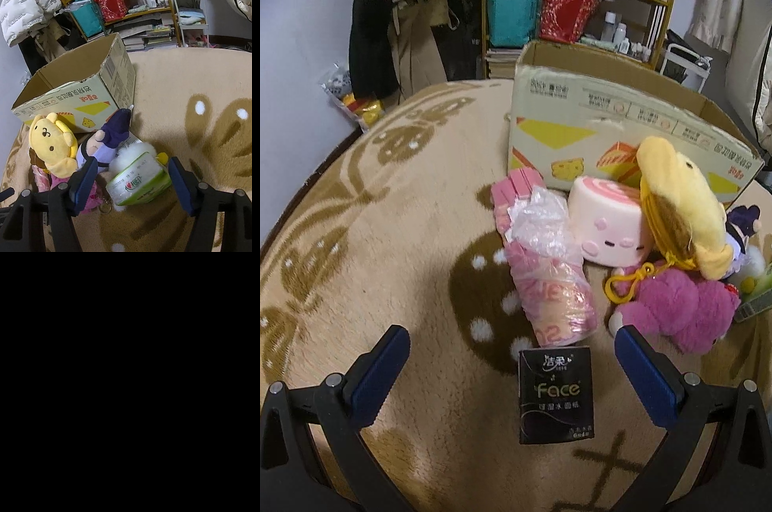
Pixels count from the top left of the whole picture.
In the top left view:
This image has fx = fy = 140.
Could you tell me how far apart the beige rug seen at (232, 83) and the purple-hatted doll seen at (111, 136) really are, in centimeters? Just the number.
24.5
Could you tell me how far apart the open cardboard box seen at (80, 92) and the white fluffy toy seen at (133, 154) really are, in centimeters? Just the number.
9.8
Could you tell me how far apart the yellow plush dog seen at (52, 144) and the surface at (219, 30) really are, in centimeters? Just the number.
139.2
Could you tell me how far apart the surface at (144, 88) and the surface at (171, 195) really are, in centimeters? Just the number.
20.4
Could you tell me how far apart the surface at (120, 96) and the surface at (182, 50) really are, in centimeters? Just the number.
25.1
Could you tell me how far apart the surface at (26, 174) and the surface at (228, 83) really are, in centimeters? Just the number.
51.2
